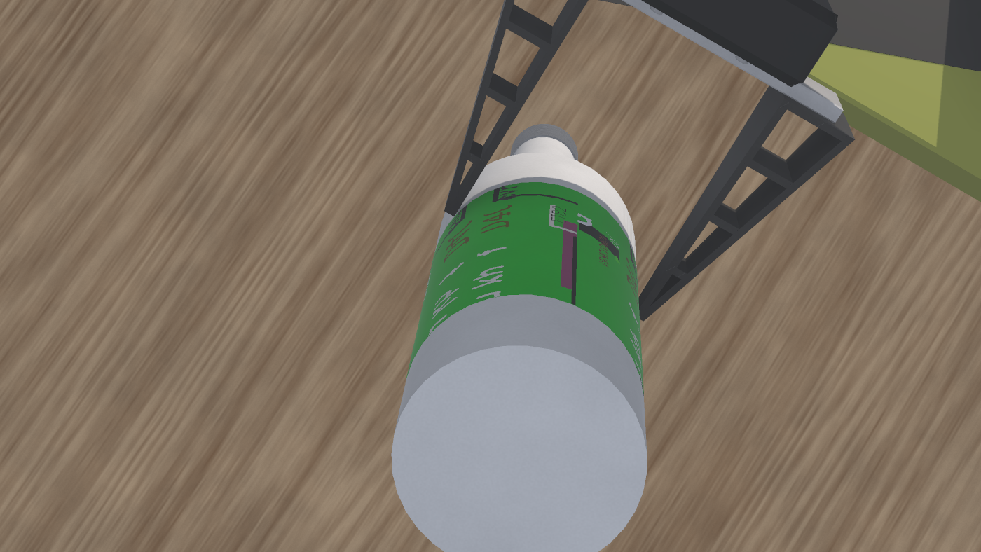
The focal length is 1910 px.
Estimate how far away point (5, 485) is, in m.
1.558
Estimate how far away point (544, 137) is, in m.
0.826
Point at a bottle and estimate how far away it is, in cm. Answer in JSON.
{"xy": [527, 363], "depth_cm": 55.6}
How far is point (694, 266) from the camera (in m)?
0.695
